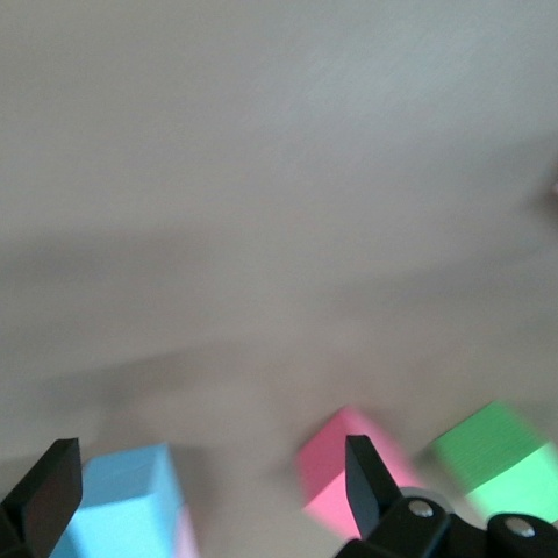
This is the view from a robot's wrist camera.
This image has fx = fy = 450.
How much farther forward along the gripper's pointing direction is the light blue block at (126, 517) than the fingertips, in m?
0.125 meters
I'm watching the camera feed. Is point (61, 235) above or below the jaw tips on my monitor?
above
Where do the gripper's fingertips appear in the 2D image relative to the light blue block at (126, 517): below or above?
above
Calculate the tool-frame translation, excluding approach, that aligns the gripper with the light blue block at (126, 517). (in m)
left by 0.067 meters, then down by 0.115 meters
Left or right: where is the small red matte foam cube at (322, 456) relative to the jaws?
right
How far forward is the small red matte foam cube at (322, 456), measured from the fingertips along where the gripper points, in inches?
6.3 inches
